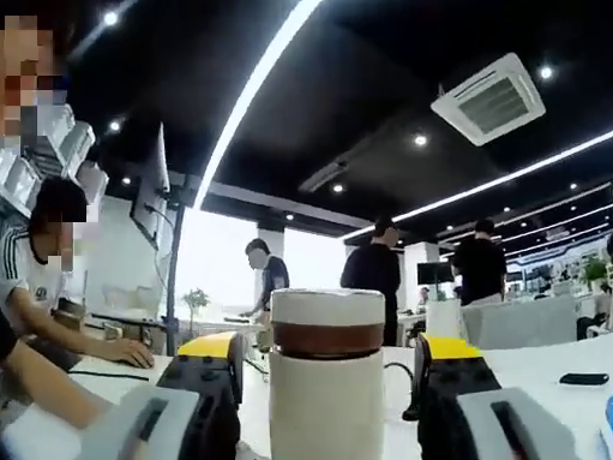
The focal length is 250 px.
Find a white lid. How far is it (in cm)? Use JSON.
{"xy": [294, 306], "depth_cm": 11.2}
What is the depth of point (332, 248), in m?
5.74
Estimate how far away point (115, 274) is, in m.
2.87
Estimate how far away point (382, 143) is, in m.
3.00
